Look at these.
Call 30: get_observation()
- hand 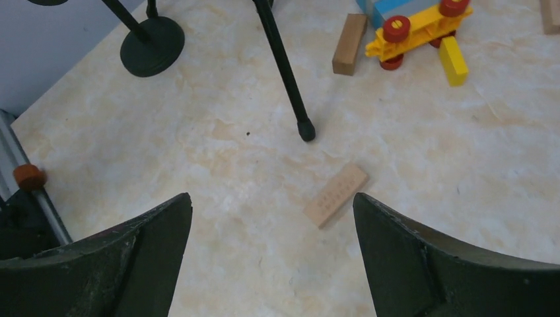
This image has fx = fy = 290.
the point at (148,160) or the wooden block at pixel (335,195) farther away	the point at (148,160)
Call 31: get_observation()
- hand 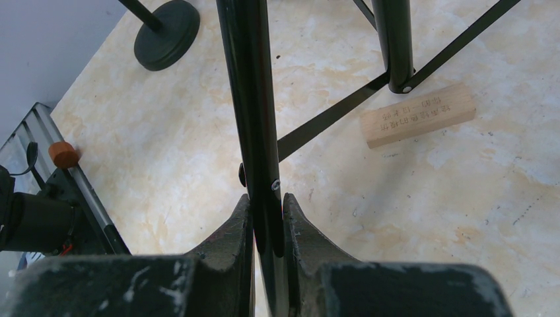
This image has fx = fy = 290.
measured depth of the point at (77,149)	42 centimeters
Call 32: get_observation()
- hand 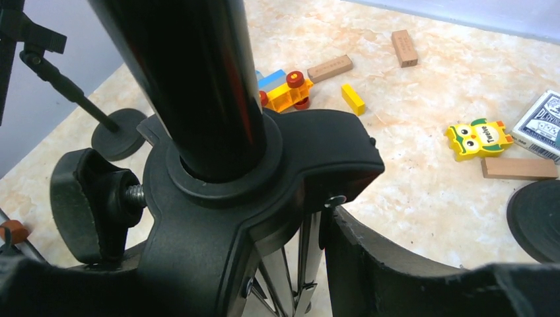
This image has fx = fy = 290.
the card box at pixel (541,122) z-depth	37 centimeters
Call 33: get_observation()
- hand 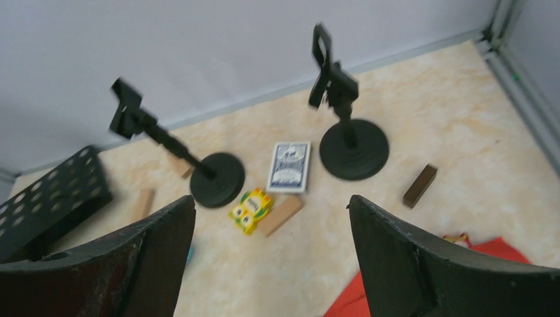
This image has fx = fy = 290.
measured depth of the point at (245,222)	45 centimeters
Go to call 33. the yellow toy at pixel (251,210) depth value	46 centimeters
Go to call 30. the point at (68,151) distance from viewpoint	43 centimeters
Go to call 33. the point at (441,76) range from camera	48 centimeters
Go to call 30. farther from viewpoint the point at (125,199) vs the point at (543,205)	the point at (125,199)
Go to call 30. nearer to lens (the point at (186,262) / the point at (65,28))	the point at (186,262)
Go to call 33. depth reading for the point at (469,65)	47 centimeters
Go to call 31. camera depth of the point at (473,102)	21 centimeters
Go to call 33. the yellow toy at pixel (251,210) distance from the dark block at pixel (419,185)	25 centimeters
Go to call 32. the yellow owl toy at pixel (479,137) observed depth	38 centimeters
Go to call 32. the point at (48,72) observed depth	39 centimeters
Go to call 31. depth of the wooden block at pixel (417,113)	21 centimeters
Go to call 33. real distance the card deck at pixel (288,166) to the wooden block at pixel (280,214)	8 centimeters
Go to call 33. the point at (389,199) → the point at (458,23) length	34 centimeters
